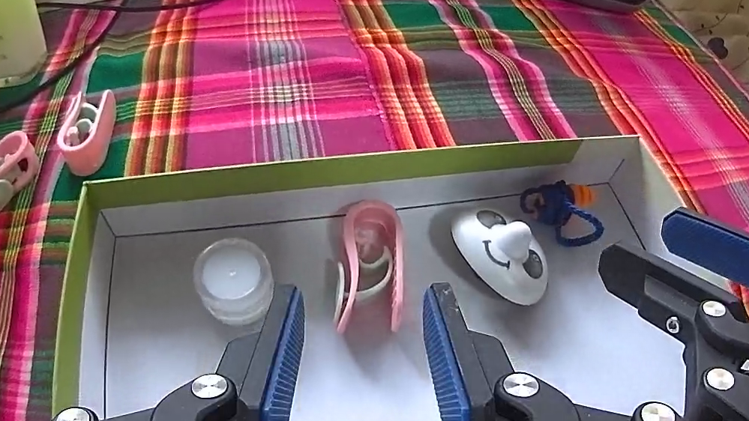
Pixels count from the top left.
**Edge to edge, how wide is the candle located at (x=233, y=280) (cm)? Round it.**
3 cm.

**What's the camera's distance to the candle located at (x=233, y=280) (cm)? Round it.**
15 cm.

**Estimate the camera's range to the shallow tray located at (x=82, y=271). [cm] Round it.**
13 cm.

**Say how far the shallow tray located at (x=82, y=271) is from the candle located at (x=233, y=280). [cm] Round it.**
5 cm.

